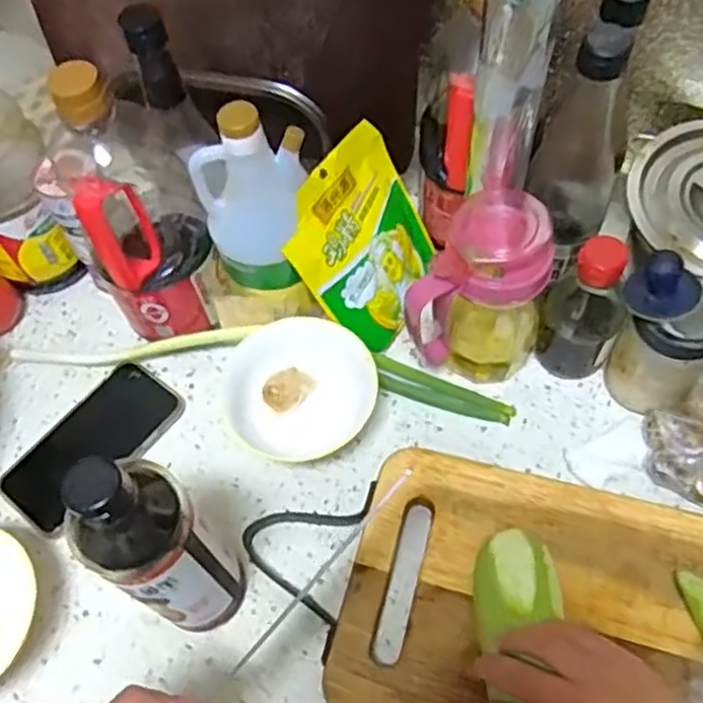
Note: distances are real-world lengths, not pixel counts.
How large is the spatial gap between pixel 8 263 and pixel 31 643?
32.1 cm

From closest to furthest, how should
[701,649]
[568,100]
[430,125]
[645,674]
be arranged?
[645,674], [701,649], [568,100], [430,125]

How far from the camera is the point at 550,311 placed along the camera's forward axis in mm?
583

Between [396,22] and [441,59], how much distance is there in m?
0.058

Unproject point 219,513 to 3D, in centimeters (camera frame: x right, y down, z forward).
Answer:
(-10.6, 13.0, 57.6)

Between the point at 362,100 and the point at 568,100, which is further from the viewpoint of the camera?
the point at 362,100

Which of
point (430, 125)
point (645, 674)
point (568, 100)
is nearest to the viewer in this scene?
point (645, 674)

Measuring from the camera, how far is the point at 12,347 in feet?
2.172

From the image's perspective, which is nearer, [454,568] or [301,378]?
[454,568]

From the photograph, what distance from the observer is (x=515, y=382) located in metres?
0.614

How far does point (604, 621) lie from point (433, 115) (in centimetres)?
40.3

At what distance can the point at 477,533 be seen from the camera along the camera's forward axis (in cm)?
52.9

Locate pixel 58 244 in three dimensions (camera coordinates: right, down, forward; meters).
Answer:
(-0.262, -0.095, 0.644)

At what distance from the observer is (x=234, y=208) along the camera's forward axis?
54.4 cm

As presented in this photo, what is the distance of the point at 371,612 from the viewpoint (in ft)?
1.653

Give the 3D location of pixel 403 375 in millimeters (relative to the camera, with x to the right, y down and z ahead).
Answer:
(43, 20, 597)

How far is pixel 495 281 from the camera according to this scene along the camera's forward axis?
0.504 m

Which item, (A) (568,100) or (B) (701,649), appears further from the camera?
(A) (568,100)

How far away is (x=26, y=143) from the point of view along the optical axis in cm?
58.8

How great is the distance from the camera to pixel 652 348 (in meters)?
0.519

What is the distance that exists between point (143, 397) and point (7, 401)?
17.2 cm

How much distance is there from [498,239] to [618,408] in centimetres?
18.5

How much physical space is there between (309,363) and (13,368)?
0.908 feet
